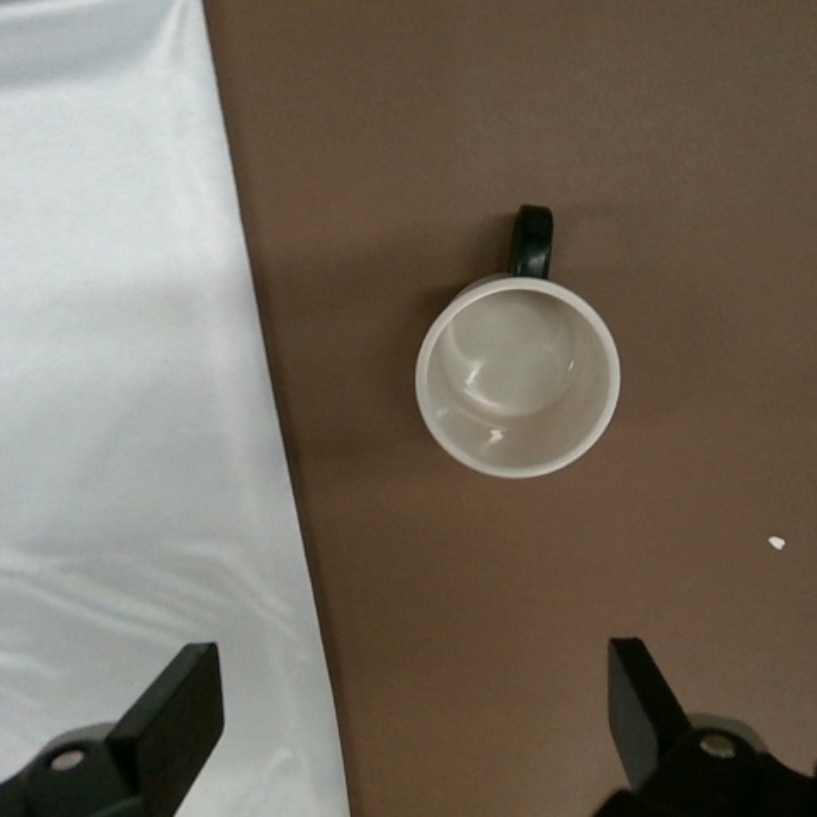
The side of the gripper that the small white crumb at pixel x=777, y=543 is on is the right.
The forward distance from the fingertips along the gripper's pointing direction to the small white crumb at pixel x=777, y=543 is 25.0 centimetres.
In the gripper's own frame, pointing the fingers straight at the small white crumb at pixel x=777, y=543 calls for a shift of 21.6 centimetres to the right and 5.5 centimetres down.
